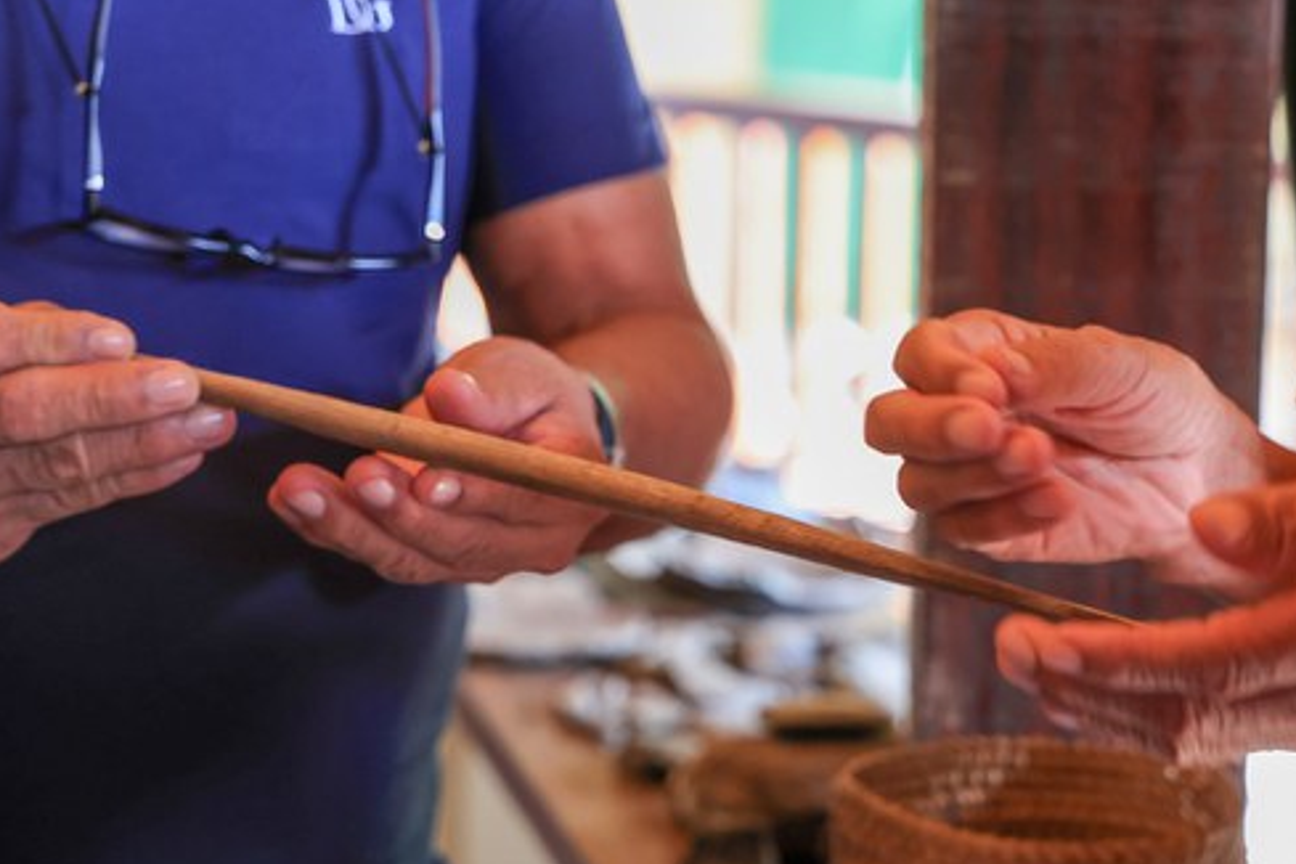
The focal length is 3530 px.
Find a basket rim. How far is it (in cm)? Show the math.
Pixel: (1042, 846)
Edges: (836, 783), (1239, 820)
Span in pixels = sqrt((1239 - 836)^2 + (820 - 783)^2) = 405 px
Actual span: about 17.1 cm
Distance = focal length * actual span / span in pixels = 3530 * 17.1 / 405 = 149.0 cm
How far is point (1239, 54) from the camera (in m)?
1.675
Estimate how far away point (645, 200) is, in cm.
162.5
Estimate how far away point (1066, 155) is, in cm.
168.8
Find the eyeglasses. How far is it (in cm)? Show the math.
Pixel: (234, 242)
Edges: (80, 104), (446, 184)
Span in pixels = sqrt((446 - 80)^2 + (184 - 104)^2) = 375 px
Actual span: about 15.5 cm
Distance = focal length * actual span / span in pixels = 3530 * 15.5 / 375 = 145.9 cm
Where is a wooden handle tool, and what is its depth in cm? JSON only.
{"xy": [624, 491], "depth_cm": 126.0}
